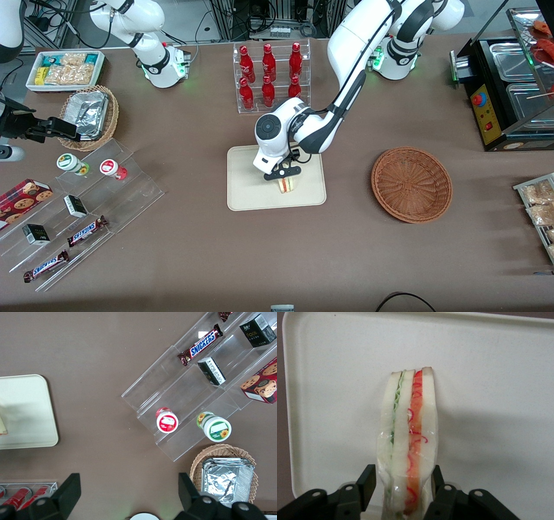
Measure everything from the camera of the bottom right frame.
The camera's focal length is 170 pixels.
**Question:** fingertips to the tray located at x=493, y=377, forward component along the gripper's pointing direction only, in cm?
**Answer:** 3 cm.

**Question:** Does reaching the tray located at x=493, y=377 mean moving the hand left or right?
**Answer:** Right.

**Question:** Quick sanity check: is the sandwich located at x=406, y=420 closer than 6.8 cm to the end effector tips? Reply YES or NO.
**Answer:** YES.

